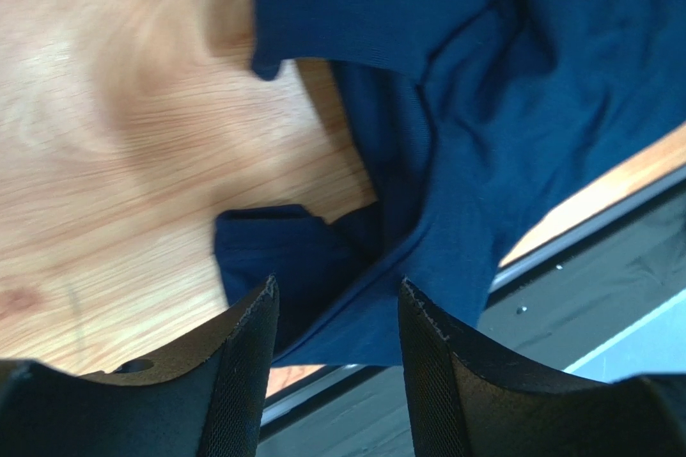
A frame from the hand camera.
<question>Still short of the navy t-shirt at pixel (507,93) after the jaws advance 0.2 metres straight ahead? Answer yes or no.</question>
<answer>No</answer>
